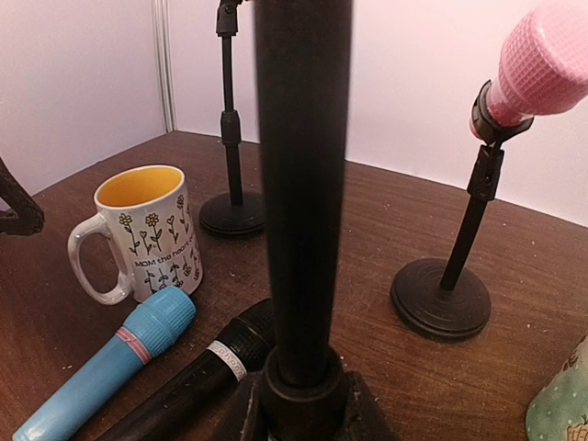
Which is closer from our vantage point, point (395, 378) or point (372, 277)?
point (395, 378)

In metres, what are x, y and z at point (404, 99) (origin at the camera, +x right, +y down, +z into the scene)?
(0.203, -0.226, 0.544)

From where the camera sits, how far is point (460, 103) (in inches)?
19.46

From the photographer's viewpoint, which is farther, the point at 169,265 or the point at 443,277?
the point at 443,277

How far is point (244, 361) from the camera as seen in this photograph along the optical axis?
8.18 inches

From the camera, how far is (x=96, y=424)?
171mm

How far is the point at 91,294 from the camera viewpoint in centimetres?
23.2

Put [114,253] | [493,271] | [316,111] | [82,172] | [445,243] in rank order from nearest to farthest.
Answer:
[316,111]
[114,253]
[493,271]
[445,243]
[82,172]

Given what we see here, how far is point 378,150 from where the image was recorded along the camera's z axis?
613mm

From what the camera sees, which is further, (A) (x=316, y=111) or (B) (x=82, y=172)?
(B) (x=82, y=172)

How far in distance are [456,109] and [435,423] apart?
1.681ft

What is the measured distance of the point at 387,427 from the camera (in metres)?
0.061

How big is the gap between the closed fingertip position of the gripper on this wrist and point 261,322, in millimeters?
142

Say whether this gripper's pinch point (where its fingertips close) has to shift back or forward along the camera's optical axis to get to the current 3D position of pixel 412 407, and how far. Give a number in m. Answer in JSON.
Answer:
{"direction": "forward", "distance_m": 0.110}

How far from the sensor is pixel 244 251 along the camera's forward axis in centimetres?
37.0

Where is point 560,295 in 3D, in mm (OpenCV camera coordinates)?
(334, 98, 290)

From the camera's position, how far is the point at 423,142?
56.2cm

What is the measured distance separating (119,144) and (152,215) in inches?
25.42

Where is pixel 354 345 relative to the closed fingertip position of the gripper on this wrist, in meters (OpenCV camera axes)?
(0.047, 0.058, 0.165)

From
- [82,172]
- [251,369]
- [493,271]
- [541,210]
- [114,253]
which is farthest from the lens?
[82,172]

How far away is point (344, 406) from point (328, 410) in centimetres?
1.0

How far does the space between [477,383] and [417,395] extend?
59 millimetres

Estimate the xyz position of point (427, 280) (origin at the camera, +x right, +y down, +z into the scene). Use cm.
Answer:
(13.3, 6.5, 30.0)

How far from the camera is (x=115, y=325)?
0.259 metres

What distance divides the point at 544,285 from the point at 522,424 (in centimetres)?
20.9

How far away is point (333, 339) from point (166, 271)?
0.163 meters

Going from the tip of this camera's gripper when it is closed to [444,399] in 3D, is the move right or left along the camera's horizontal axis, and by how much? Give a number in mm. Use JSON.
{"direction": "right", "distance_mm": 117}
